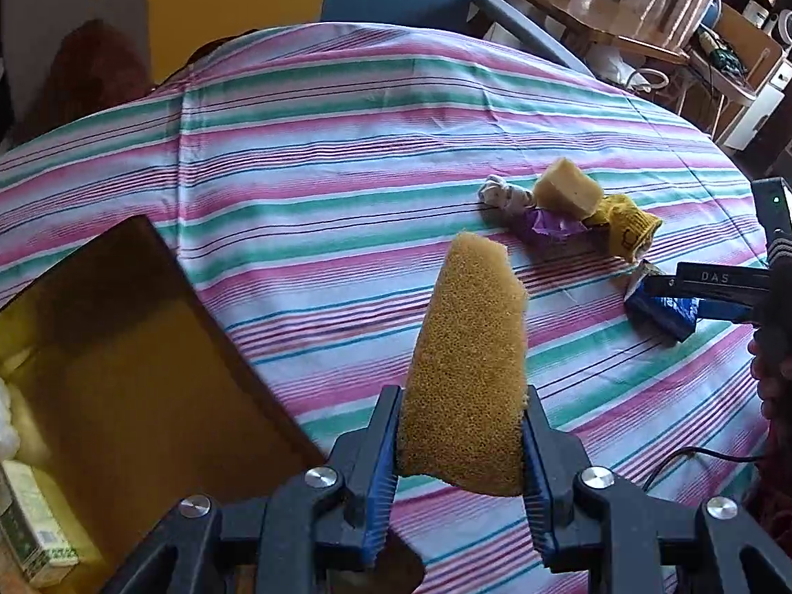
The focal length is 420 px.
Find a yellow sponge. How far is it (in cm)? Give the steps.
Location: (464, 401)
Edges: (412, 360), (525, 366)
Apparent size = √((525 − 412)² + (366 − 360)²) = 113 px
True size ≈ 3.0 cm
Depth = focal length × true size ÷ apparent size = 420 × 3.0 ÷ 113 = 11.2 cm
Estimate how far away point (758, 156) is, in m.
2.13
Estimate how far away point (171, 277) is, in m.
0.25
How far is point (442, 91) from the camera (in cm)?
45.2
